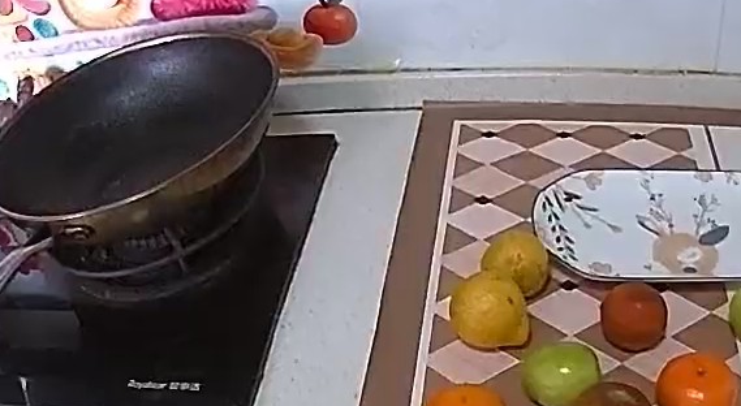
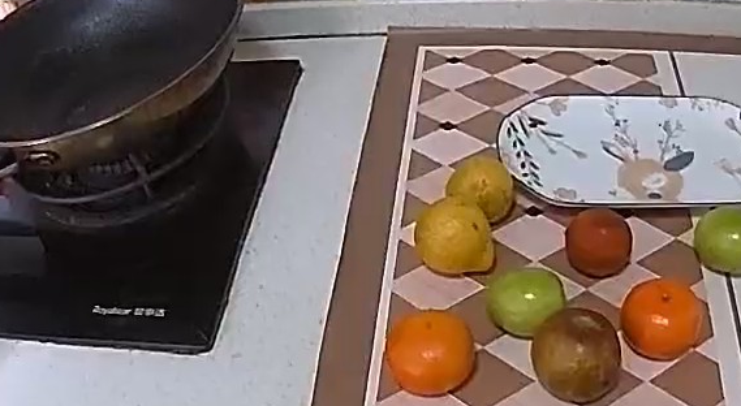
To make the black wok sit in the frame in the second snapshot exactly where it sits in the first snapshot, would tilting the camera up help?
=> Yes.
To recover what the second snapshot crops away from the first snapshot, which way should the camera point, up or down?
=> Up.
